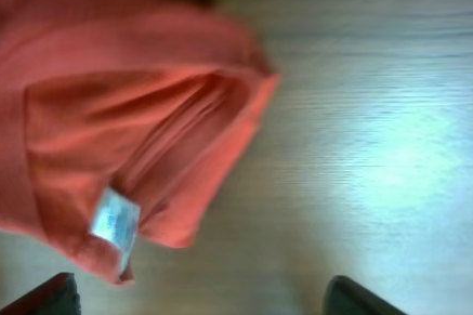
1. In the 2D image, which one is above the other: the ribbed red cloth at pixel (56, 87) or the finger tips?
The ribbed red cloth at pixel (56, 87) appears above the finger tips in the 2D image.
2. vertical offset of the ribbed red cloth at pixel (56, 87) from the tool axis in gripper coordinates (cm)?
Move 3.4 centimetres up.
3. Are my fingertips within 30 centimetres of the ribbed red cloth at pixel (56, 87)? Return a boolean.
true
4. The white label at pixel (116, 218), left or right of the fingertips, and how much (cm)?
Should be 4.6 centimetres left.
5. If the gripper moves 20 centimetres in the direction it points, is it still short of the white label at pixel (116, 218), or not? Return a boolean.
false
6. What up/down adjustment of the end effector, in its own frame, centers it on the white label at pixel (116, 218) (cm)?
Go 3.3 centimetres down.
